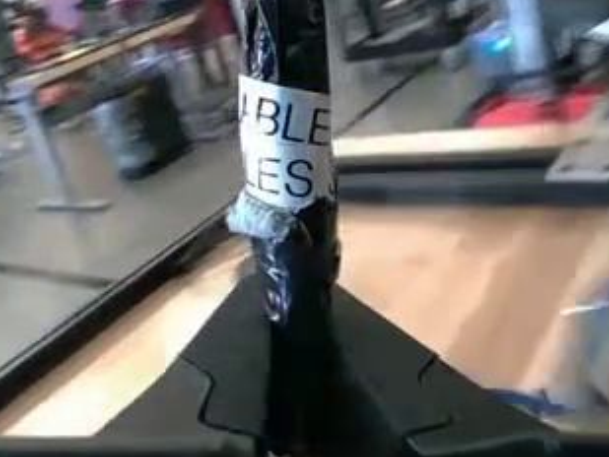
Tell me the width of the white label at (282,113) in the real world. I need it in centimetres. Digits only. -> 1.1
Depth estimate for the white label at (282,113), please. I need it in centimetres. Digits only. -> 8.1
